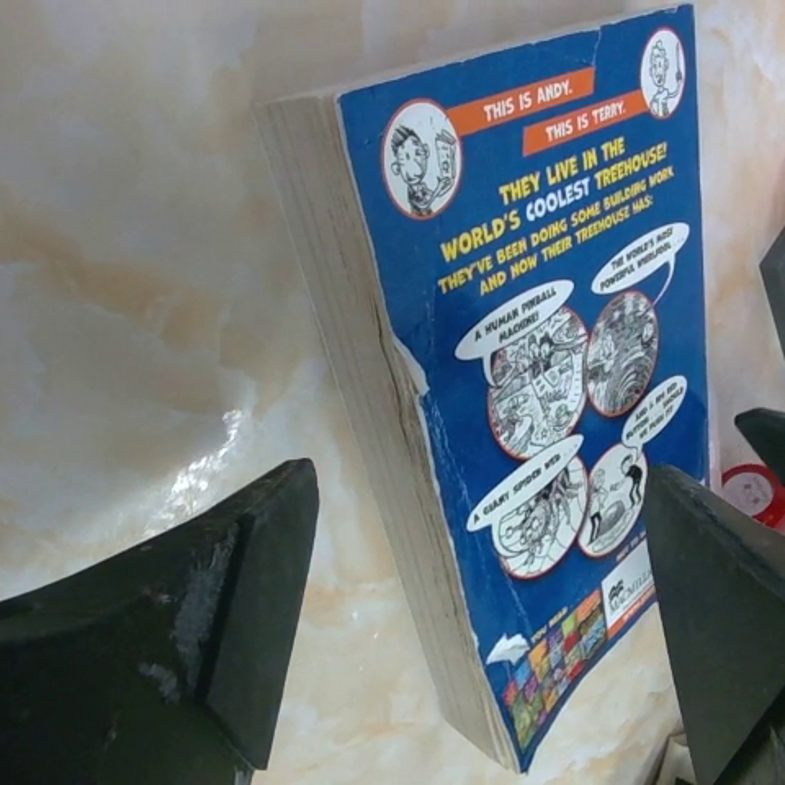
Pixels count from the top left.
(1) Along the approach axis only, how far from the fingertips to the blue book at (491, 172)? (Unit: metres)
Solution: 0.058
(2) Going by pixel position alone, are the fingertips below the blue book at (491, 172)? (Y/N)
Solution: Y
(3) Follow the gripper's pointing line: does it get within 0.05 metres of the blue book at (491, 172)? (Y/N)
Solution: Y
